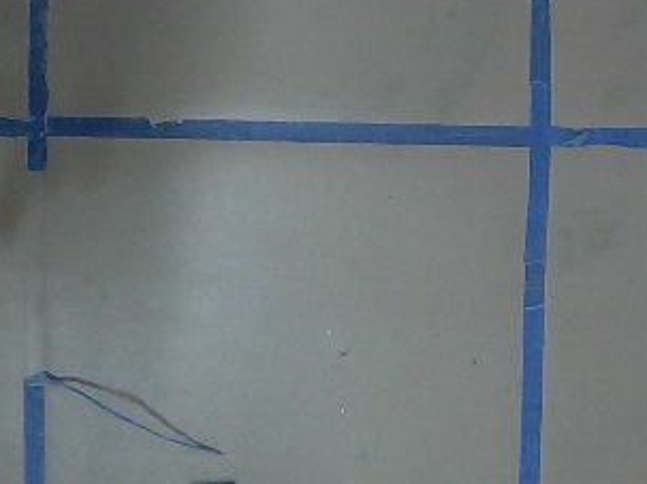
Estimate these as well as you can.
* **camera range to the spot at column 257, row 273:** 50.3 cm
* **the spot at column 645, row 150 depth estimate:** 46.6 cm
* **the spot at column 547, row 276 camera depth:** 48.2 cm
